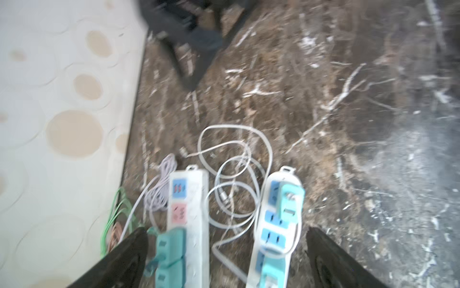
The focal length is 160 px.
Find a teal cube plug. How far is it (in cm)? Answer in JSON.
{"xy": [170, 240], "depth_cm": 24.8}
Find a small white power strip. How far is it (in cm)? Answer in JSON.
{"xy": [189, 181], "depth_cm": 30.6}
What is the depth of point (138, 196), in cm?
39.4
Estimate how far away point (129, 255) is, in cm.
7.6
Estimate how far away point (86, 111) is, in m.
0.394
